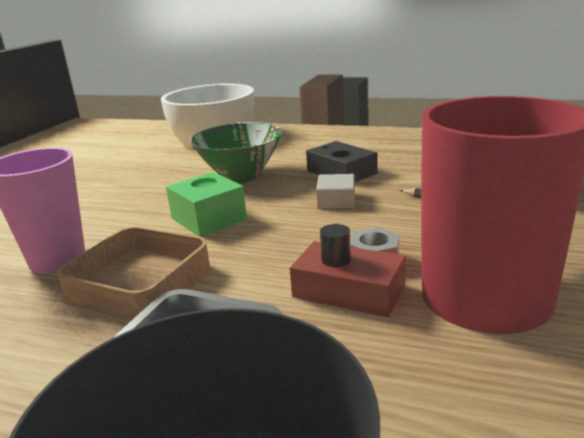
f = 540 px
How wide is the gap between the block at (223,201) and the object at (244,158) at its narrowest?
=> 0.028 metres.
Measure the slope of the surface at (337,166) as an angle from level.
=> 89 degrees.
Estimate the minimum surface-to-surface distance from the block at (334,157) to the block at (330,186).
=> 0.023 metres.
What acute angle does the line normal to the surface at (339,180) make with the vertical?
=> 0 degrees.
